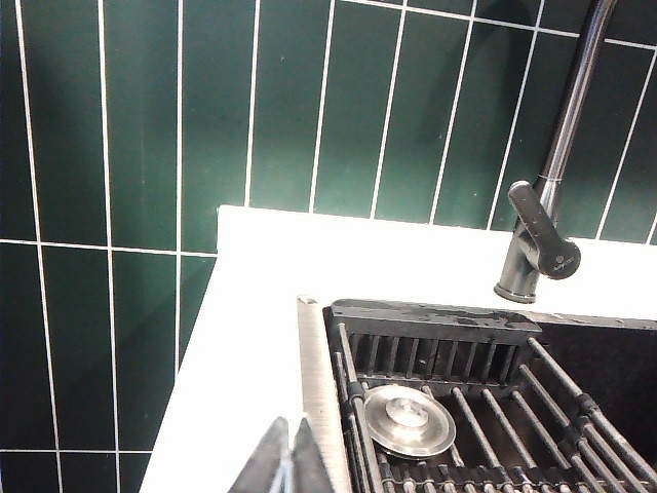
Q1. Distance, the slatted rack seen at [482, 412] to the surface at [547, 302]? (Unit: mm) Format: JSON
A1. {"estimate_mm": 168}

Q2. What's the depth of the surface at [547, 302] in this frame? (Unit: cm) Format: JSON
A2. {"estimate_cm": 55.3}

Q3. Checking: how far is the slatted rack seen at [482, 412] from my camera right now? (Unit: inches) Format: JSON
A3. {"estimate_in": 18.3}

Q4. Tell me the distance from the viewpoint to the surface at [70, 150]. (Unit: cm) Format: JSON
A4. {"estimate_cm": 51.0}

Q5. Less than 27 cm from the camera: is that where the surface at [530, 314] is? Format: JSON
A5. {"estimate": false}

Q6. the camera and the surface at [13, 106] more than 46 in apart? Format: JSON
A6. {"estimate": false}

